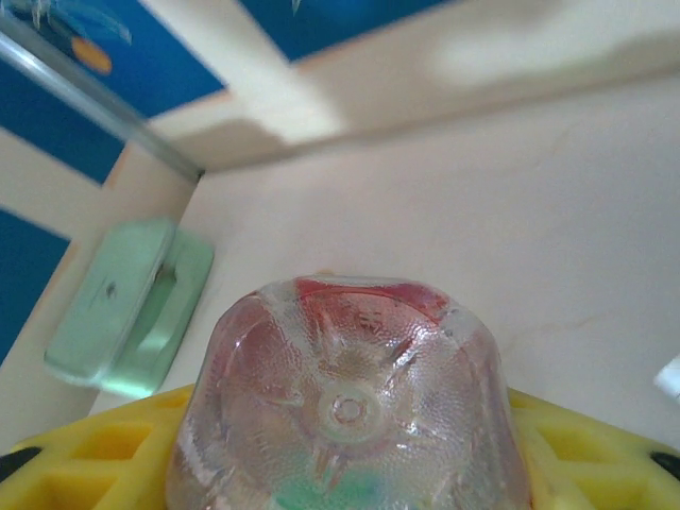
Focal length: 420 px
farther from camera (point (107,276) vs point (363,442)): point (107,276)
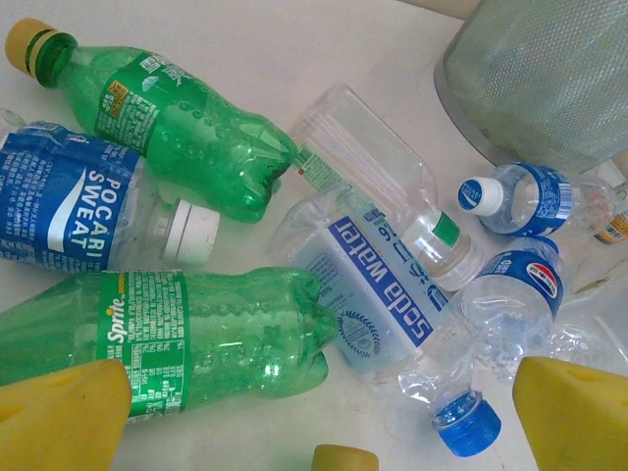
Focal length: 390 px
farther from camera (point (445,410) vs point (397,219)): point (397,219)
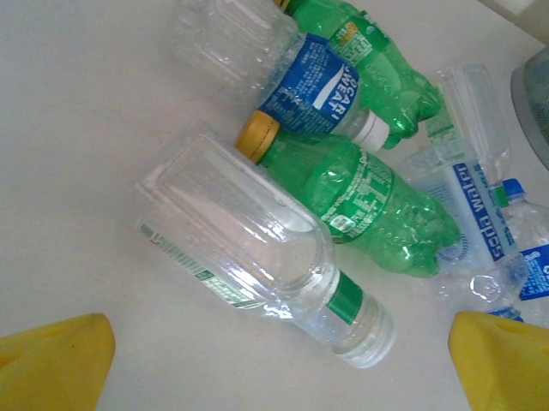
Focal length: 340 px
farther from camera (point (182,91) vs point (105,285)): point (182,91)
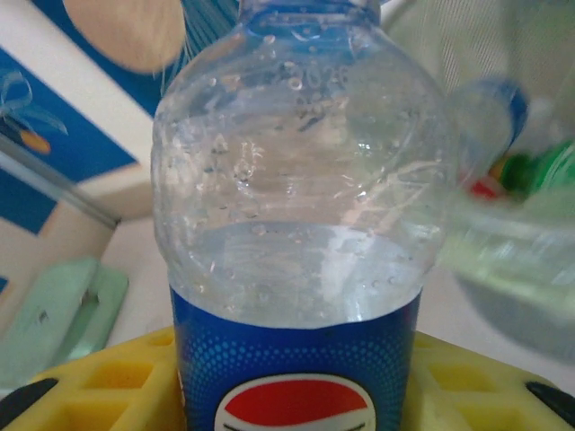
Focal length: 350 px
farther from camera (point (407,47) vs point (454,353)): point (407,47)
